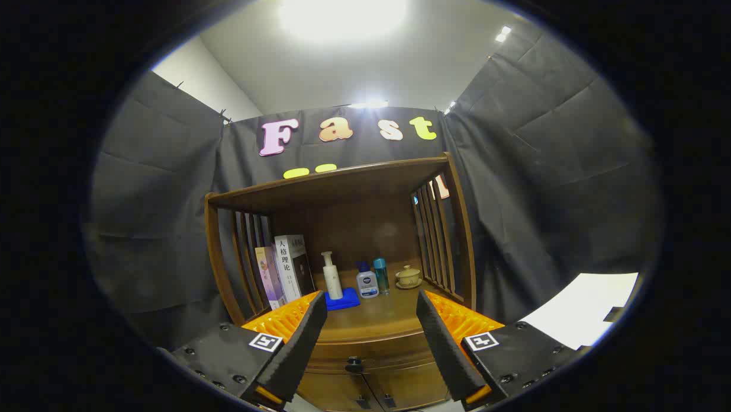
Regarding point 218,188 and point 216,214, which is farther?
point 218,188

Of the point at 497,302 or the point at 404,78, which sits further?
the point at 404,78

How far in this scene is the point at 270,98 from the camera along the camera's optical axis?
7.457 feet

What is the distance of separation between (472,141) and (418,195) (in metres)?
0.956

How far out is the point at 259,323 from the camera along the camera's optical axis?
0.262 feet

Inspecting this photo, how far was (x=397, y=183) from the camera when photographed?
50.7 cm

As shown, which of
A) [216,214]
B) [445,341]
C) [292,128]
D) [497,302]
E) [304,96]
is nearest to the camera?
[445,341]

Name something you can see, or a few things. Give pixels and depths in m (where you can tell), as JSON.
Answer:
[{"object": "flat blue cloth", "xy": [343, 299], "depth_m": 0.507}, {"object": "wooden countertop", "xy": [377, 318], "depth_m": 0.396}, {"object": "slim teal bottle", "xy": [380, 276], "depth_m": 0.563}, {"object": "brown wooden cabinet", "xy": [346, 191]}, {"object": "shallow brown wooden drawer", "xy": [370, 354], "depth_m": 0.281}, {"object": "tall white pump bottle", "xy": [332, 277], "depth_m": 0.548}]

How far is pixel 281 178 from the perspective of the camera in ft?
3.637

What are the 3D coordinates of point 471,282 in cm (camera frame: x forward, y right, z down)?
(31.2, 20.8, 17.0)

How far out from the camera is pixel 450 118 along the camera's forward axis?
1368 mm

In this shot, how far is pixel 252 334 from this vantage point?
0.061 m

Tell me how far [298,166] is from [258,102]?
2325 millimetres

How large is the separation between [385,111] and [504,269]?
4.855 ft

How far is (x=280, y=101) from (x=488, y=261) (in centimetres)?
338.6

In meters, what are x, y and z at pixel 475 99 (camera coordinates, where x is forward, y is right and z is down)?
(1.008, 0.762, -0.890)

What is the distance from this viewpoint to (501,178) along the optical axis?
0.922 metres

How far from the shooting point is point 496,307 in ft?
2.597
